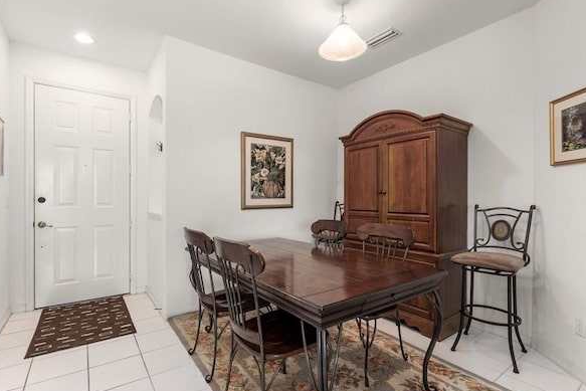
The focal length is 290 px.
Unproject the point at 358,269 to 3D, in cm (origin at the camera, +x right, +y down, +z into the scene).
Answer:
(40, 46, 182)

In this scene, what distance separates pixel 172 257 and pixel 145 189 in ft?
3.91

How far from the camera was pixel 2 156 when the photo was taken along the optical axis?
258cm

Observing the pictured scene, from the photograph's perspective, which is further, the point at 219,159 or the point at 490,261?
the point at 219,159

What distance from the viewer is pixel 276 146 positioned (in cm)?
369

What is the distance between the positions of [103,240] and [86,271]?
1.24 feet

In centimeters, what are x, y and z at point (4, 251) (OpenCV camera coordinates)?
(-274, 53, 266)

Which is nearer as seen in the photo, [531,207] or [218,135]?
[531,207]

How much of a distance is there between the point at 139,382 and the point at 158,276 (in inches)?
55.7

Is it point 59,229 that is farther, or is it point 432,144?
point 59,229

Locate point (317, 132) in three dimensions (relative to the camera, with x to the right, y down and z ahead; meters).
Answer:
(0.33, -0.89, 4.15)

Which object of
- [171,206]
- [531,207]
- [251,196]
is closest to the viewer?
[531,207]

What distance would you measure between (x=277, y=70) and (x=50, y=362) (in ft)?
11.8

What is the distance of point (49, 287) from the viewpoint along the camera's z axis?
303cm

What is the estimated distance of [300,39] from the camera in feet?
9.80

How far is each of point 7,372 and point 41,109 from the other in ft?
8.23

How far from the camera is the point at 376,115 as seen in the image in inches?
121

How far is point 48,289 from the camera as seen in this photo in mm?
3025

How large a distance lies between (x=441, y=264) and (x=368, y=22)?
7.38 ft

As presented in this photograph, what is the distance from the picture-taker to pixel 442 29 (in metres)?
2.85

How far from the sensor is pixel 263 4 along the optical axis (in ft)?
7.97

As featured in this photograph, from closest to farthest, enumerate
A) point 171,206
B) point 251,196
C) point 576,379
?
1. point 576,379
2. point 171,206
3. point 251,196

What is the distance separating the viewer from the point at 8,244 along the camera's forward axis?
9.20 ft
